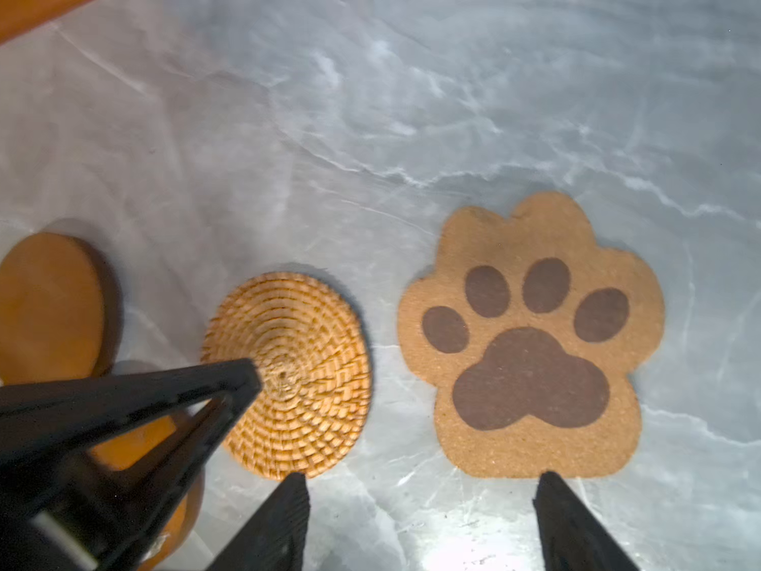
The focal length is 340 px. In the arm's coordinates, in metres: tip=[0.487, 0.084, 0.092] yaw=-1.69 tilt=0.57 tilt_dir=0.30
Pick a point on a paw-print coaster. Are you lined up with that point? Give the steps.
Paw-print coaster: at (531, 338)
Where the gripper would land: (461, 415)
Error right in the picture: about 0.033 m
Error up in the picture: about 0.035 m
Picture right, in the arm's axes = (cos(yaw), sin(yaw)) = (cos(-1.69), sin(-1.69)) = (-0.119, -0.993)
Picture up, in the arm's axes = (-sin(yaw), cos(yaw)) = (0.993, -0.119)
Move = error right * picture right + error up * picture up = 0.033 * (-0.119, -0.993) + 0.035 * (0.993, -0.119) = (0.031, -0.037) m
Target = tip + move = (0.487, 0.084) + (0.031, -0.037) = (0.518, 0.047) m
Length of the move = sqrt(0.031^2 + (-0.037)^2) = 0.048 m
Lined up (within 0.02 m)? 0.048 >= 0.02, so no
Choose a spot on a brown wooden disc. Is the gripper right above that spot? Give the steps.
Brown wooden disc: at (43, 311)
Where the gripper would land: (461, 415)
Error right in the picture: about -0.275 m
Error up in the picture: about 0.048 m
Picture right, in the arm's axes = (cos(yaw), sin(yaw)) = (cos(-1.69), sin(-1.69)) = (-0.119, -0.993)
Picture up, in the arm's axes = (-sin(yaw), cos(yaw)) = (0.993, -0.119)
Move = error right * picture right + error up * picture up = -0.275 * (-0.119, -0.993) + 0.048 * (0.993, -0.119) = (0.080, 0.267) m
Target = tip + move = (0.487, 0.084) + (0.080, 0.267) = (0.567, 0.351) m
Length of the move = sqrt(0.080^2 + 0.267^2) = 0.279 m
Lined up (within 0.02 m)? 0.279 >= 0.02, so no
